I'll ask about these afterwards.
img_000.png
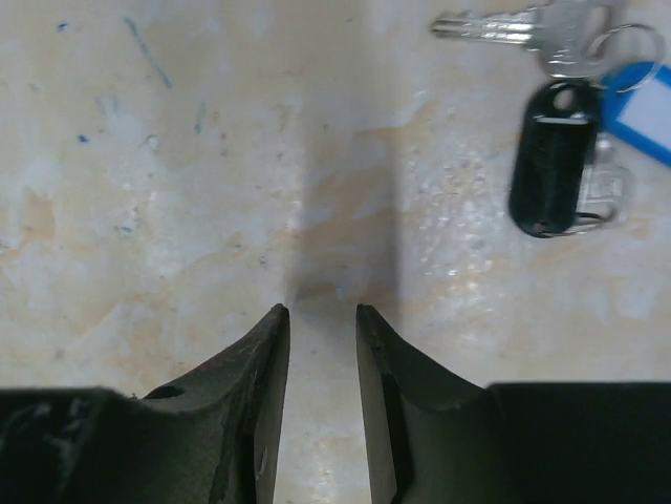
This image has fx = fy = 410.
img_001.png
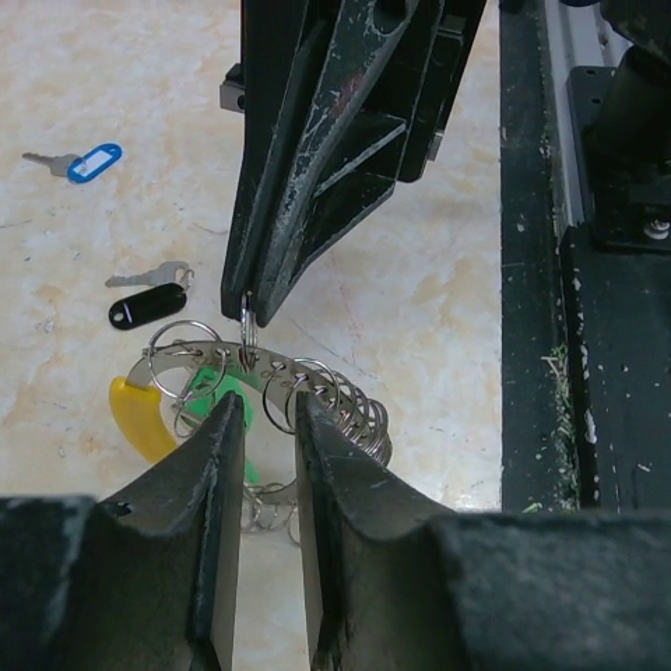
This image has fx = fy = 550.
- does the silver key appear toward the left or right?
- left
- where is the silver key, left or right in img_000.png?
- right
